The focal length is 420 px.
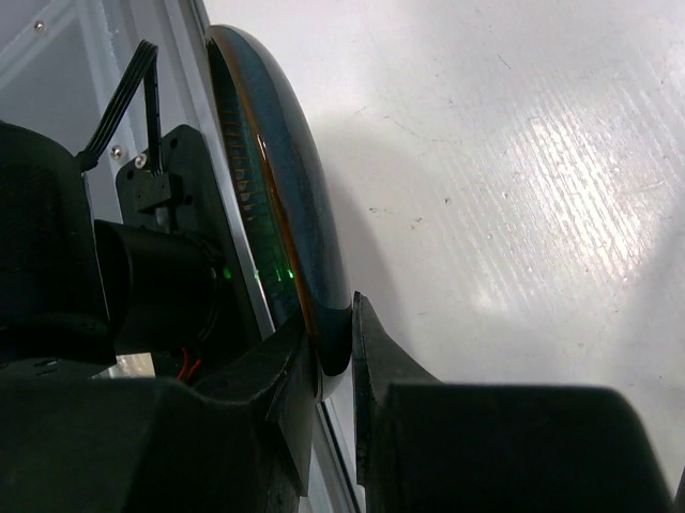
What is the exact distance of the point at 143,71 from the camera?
20.1 centimetres

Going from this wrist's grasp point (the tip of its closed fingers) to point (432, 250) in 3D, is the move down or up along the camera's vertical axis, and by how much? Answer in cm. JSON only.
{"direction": "up", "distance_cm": 2.0}

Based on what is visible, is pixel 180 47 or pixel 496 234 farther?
pixel 180 47

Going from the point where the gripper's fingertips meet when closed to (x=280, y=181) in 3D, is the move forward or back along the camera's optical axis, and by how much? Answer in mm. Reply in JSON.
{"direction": "back", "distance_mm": 45}

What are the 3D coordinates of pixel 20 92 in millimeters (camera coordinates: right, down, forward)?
(-283, -139, 356)

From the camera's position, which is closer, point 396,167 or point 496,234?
point 496,234

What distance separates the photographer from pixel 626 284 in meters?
0.16

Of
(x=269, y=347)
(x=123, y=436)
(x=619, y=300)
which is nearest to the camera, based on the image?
(x=123, y=436)

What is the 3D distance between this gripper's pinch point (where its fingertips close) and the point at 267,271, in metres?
0.07

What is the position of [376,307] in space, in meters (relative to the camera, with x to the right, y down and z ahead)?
(0.012, 0.025, 0.200)

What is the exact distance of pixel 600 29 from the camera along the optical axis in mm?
173

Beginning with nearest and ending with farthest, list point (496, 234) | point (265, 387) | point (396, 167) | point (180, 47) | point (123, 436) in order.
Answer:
point (123, 436)
point (265, 387)
point (496, 234)
point (396, 167)
point (180, 47)

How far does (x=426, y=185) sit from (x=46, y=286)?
0.15 metres

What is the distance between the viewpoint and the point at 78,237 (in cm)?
13.9

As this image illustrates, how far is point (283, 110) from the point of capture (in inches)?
4.26

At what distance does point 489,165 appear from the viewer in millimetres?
186

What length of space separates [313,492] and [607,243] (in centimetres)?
17.3

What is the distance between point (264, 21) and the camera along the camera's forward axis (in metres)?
0.25

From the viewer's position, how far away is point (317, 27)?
0.23m

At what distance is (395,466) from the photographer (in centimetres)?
3.4

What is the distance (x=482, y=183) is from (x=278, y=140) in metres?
0.11

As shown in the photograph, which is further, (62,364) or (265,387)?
(62,364)

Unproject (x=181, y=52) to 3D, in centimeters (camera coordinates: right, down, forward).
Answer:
(-11.3, -13.4, 27.7)

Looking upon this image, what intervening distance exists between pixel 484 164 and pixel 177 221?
17.6cm

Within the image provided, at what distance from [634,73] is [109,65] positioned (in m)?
0.33

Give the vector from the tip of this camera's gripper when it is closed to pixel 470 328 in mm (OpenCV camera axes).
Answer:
(57, 14, 32)

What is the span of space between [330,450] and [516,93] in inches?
7.35
